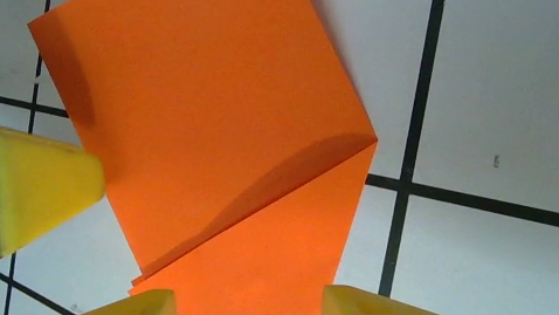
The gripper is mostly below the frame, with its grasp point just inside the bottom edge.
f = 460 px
Q: According to the camera on the gripper, do we move up or down to point at the bright orange paper plane near 197,70?
A: up
Q: Need the left-right offset of the bright orange paper plane near 197,70 wrt the fingertips. In mm, please.
A: 17 left
Q: the depth at the bright orange paper plane near 197,70 (mm)?
A: 169
